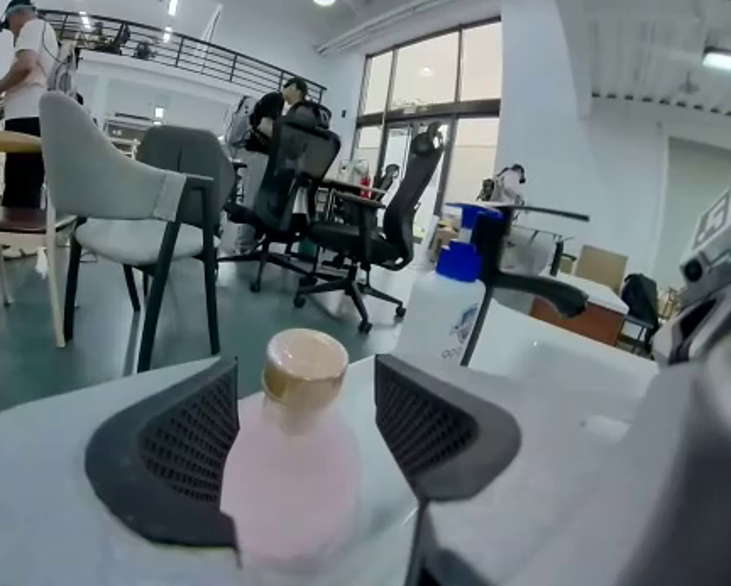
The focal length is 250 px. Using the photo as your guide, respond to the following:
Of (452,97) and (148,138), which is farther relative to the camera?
(452,97)

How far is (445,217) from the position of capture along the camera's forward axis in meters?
4.50

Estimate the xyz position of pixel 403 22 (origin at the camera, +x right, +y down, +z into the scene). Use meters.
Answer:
(1.145, -5.383, 3.535)

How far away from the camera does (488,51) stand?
3224 mm

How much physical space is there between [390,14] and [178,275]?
5.97 metres

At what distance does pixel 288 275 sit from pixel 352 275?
543mm

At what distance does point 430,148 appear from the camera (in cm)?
124.7

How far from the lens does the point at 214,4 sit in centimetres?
271.3

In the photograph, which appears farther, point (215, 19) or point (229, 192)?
point (215, 19)

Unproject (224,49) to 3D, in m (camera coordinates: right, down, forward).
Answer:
(-2.857, -5.195, 3.352)

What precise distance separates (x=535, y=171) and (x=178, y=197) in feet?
13.70

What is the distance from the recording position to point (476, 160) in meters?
4.00

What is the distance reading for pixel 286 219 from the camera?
1337 millimetres

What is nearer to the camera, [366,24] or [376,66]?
[366,24]

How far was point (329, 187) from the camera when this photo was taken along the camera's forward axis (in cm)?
177.4

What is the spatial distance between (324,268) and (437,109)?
424.3 centimetres

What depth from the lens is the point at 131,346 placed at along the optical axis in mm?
715
